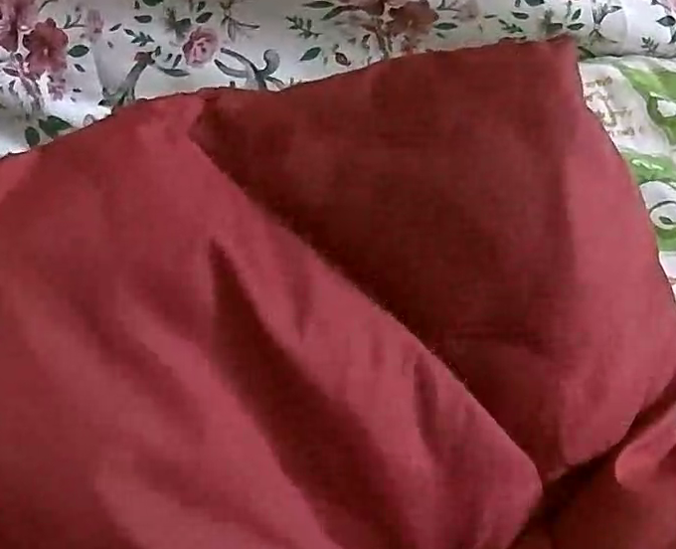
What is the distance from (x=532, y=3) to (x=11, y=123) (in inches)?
8.88

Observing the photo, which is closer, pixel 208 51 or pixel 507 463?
pixel 507 463

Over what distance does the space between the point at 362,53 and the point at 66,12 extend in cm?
12.2

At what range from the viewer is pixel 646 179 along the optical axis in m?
0.199

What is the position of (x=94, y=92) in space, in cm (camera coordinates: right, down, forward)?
(-10.0, -8.4, 24.5)

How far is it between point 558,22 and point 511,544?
21.5 cm

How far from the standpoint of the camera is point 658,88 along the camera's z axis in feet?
0.741

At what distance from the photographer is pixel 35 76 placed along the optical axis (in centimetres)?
23.4

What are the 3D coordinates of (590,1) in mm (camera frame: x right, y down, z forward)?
(108, -122, 229)

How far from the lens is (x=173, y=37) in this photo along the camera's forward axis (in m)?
0.238

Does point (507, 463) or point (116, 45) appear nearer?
point (507, 463)

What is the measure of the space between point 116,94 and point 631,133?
0.681 ft

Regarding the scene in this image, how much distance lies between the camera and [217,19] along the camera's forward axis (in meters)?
0.235

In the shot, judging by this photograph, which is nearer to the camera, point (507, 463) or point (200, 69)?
point (507, 463)

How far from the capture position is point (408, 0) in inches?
8.99

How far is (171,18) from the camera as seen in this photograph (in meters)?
0.233

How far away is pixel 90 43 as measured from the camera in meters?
0.233
